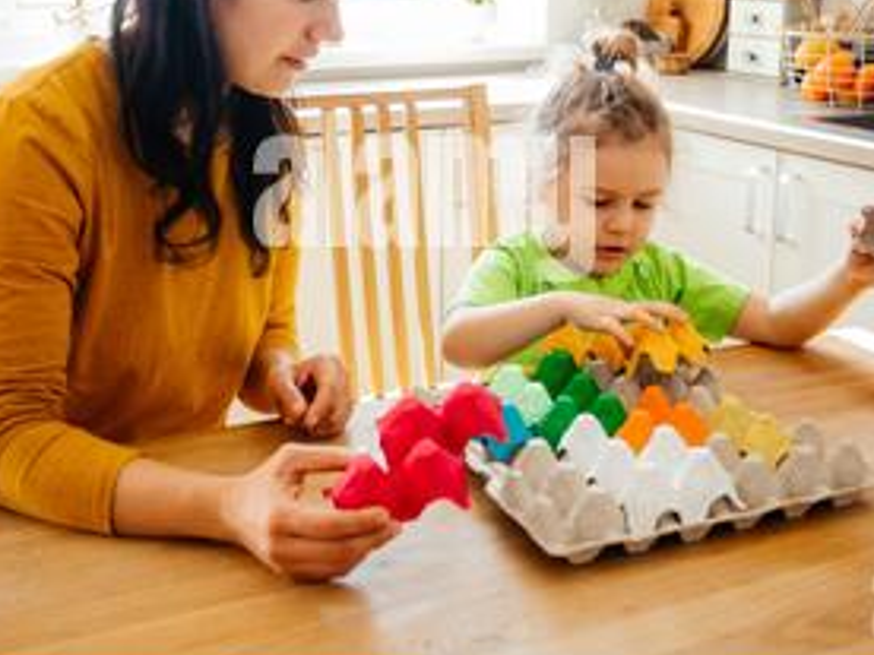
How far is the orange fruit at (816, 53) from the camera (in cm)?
258.6
